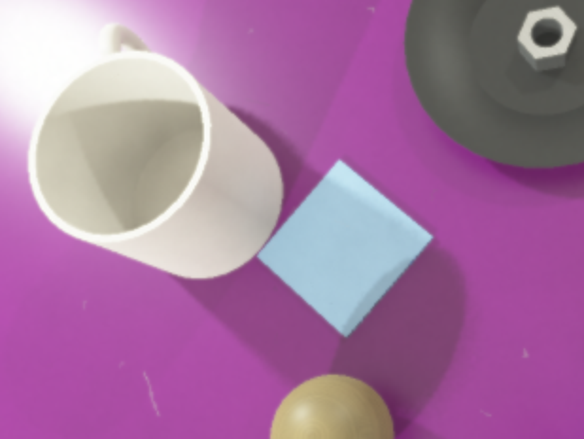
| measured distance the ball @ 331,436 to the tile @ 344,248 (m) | 0.110 |
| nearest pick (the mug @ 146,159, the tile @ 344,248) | tile |
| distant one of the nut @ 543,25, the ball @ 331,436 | nut |
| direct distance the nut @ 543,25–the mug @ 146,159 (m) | 0.231 |
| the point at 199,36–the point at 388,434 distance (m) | 0.263 |
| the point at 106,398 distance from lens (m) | 0.401 |
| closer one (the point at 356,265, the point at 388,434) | point at 388,434 |
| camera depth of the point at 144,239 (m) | 0.331 |
